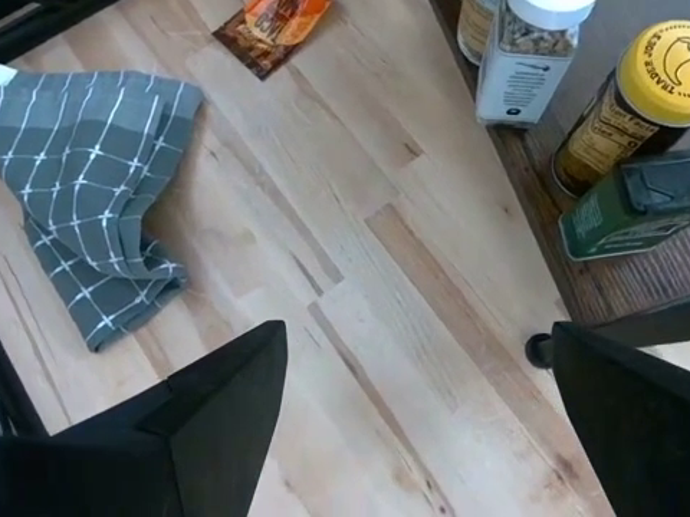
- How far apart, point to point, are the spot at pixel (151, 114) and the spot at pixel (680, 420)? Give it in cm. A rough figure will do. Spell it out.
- forty-six centimetres
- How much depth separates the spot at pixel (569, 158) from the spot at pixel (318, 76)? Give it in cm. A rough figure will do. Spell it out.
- nineteen centimetres
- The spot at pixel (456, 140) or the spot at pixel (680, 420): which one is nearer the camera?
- the spot at pixel (680, 420)
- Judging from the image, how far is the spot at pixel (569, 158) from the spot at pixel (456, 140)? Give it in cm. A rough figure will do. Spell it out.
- seventeen centimetres
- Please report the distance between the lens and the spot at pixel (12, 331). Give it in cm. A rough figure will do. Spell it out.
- forty-three centimetres
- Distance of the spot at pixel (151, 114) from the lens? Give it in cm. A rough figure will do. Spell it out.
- forty-three centimetres
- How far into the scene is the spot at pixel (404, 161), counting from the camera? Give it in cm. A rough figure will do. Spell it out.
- forty-four centimetres
